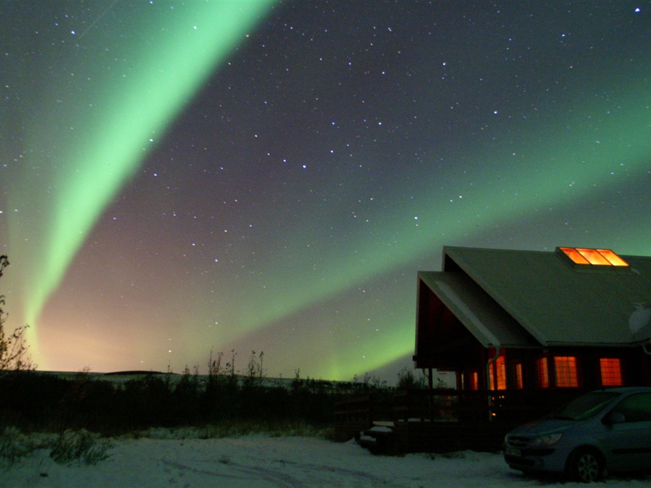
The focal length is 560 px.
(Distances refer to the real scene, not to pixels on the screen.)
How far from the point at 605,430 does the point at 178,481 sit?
7338mm

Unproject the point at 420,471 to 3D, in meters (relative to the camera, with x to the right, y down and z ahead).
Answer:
(1.97, 4.72, 11.51)

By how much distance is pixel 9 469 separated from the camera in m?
8.27

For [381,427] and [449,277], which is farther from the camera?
[449,277]

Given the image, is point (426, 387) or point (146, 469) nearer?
point (146, 469)

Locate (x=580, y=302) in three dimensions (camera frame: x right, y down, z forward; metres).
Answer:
(8.76, 2.00, 19.12)

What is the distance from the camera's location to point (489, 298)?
20484 mm

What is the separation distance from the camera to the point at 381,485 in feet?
31.6

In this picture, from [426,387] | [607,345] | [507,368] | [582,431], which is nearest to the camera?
[582,431]

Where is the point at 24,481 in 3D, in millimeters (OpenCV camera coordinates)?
(-4192, 3307, 7742)

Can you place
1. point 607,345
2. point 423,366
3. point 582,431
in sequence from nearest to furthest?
point 582,431
point 607,345
point 423,366

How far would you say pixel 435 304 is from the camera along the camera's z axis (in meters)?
22.9

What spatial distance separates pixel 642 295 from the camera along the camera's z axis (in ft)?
66.6

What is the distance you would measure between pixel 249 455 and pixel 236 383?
19378 millimetres

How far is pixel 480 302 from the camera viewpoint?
19.9 metres

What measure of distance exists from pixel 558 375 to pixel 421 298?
6331 mm

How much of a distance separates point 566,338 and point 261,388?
20715mm

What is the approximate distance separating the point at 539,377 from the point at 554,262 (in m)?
5.49

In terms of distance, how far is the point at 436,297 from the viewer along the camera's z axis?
22562 mm

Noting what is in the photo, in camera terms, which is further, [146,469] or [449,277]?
[449,277]

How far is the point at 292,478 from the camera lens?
400 inches

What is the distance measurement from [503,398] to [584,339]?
3044 millimetres

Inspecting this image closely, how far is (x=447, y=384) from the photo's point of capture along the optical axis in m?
26.5
